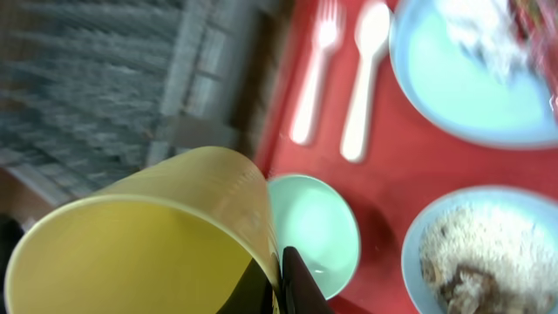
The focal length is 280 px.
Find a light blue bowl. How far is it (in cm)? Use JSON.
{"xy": [494, 113], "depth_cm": 23.6}
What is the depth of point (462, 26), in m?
0.251
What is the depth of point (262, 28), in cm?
35.2
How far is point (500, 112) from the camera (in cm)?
23.4
